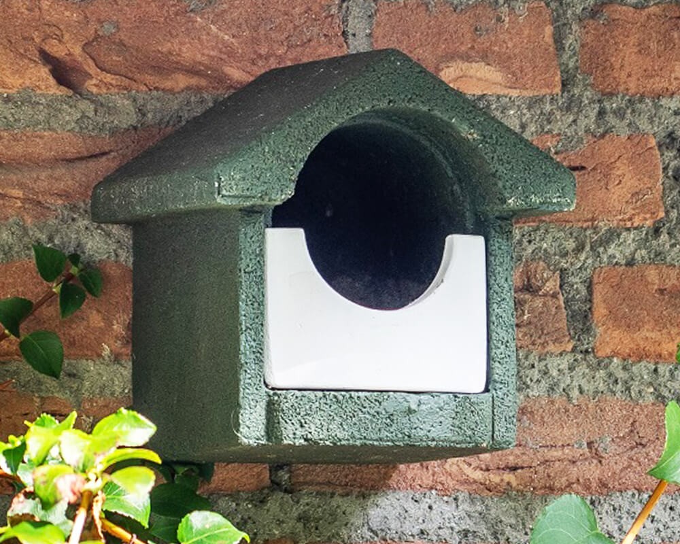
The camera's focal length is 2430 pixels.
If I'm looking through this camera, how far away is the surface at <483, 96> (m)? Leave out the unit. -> 1.35
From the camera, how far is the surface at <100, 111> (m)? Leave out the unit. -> 1.30
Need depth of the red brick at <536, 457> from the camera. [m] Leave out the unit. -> 1.35
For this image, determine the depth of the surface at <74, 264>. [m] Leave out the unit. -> 1.28
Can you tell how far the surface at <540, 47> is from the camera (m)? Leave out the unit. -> 1.36
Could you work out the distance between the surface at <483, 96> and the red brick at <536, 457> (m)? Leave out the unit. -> 0.20
